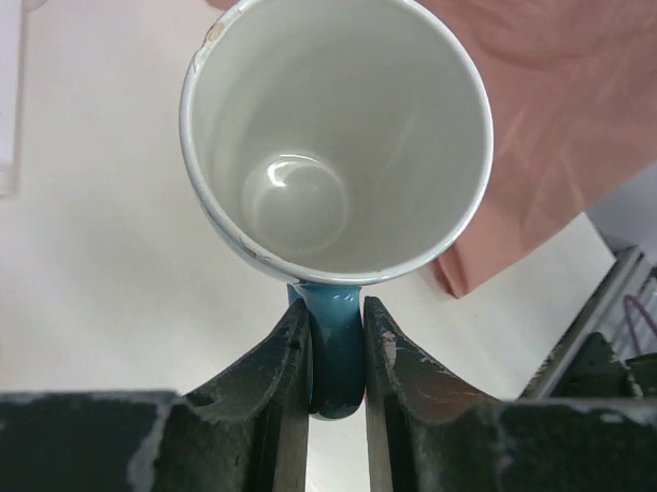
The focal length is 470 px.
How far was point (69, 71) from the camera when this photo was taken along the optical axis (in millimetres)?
354

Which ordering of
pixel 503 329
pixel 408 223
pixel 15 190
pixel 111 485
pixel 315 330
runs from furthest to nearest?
pixel 503 329 → pixel 15 190 → pixel 408 223 → pixel 315 330 → pixel 111 485

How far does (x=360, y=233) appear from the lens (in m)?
0.17

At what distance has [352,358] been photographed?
9.4cm

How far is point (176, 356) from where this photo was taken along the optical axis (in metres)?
0.33

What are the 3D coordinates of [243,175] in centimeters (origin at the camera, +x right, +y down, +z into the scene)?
(-2.9, -2.4, 16.1)

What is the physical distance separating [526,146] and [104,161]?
358 millimetres

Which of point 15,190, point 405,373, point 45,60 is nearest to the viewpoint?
point 405,373

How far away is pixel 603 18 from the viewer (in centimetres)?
34.6

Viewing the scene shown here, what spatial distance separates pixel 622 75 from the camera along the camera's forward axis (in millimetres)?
367

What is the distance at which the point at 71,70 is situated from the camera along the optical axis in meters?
0.35

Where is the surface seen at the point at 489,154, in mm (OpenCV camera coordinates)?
(43, -25, 123)

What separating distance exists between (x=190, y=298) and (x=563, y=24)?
36.5cm

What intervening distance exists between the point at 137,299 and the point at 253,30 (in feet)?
0.82

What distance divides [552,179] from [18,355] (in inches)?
17.14

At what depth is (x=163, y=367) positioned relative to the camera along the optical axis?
0.32 m

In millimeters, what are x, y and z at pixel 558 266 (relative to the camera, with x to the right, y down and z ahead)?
(288, 26, 568)

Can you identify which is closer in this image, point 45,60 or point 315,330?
point 315,330

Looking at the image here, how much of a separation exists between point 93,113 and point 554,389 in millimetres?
508

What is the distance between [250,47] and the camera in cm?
12.6

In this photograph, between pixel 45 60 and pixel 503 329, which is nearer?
pixel 45 60

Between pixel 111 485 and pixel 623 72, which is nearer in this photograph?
pixel 111 485

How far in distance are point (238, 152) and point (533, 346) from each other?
1.496 feet
